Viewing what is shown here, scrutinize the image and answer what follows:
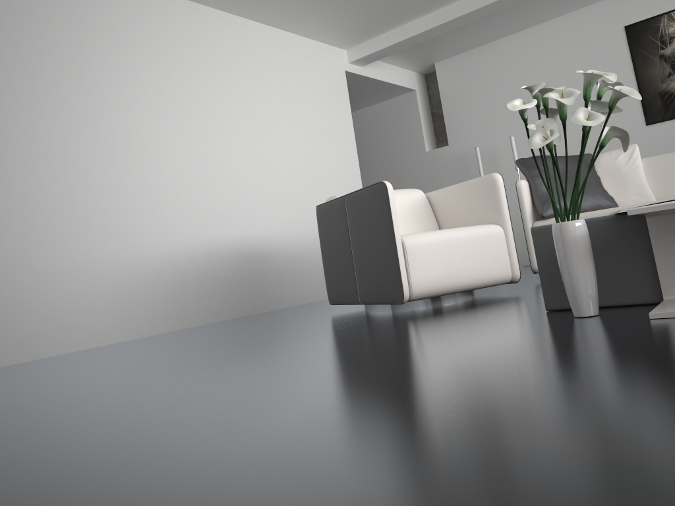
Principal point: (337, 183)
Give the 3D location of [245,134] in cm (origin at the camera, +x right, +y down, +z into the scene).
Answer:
(-76, -41, 478)

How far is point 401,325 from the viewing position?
2.35m

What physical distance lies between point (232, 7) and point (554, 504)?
471cm

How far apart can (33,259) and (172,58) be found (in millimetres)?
1790

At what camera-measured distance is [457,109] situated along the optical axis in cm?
677

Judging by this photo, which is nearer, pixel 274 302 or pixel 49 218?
pixel 49 218

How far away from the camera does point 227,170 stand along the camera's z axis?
4546 mm

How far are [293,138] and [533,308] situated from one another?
10.7 ft

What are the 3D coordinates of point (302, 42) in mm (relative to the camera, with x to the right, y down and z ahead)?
(-340, -1358, 5593)

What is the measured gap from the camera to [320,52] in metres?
5.79

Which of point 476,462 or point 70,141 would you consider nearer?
point 476,462

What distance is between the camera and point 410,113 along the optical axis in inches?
283

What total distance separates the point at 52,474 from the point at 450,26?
5.19 m

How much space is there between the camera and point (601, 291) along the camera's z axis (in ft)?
6.67

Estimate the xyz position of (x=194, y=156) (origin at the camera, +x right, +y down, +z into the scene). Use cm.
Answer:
(-107, -20, 433)

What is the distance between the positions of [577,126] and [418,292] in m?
3.87

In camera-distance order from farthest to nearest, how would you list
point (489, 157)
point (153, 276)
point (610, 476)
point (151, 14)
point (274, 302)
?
point (489, 157) → point (274, 302) → point (151, 14) → point (153, 276) → point (610, 476)

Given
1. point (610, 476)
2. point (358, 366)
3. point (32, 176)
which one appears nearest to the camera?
point (610, 476)

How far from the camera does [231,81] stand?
4767 millimetres

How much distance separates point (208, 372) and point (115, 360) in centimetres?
96

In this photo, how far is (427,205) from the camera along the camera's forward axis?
3674 millimetres

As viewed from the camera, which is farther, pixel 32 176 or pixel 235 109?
pixel 235 109

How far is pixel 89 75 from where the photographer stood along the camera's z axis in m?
3.80
